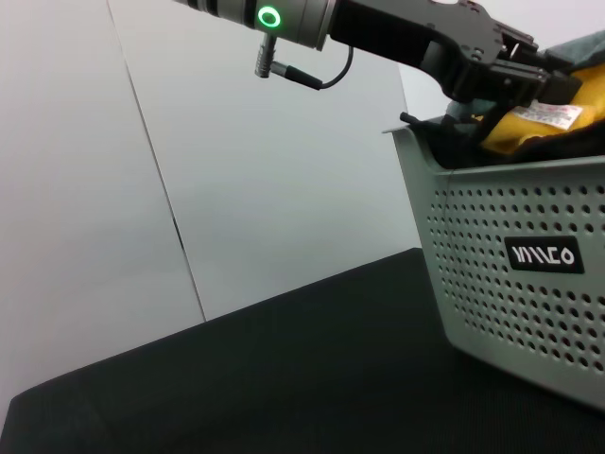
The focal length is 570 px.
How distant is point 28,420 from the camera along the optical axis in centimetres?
58.8

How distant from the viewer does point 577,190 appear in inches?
11.89

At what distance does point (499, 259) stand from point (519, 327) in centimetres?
4.9

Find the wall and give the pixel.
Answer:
(302, 181)

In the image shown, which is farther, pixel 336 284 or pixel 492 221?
pixel 336 284

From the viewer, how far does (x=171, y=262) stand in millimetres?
756

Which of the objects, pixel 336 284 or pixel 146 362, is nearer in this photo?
pixel 146 362

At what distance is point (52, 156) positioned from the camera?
0.690 meters

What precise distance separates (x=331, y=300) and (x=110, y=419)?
29.6 centimetres

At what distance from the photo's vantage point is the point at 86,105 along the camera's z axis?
2.304 feet

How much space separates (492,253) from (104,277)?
1.670 feet

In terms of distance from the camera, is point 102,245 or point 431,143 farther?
point 102,245

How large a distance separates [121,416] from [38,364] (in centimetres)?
21.9

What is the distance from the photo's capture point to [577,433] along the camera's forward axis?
0.339 m

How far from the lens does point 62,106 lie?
691mm

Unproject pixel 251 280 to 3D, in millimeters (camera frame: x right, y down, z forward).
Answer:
(-80, 73, 801)

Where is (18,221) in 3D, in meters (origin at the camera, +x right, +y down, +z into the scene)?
(-0.342, -0.008, 0.680)

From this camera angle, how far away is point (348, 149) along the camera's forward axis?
33.65 inches
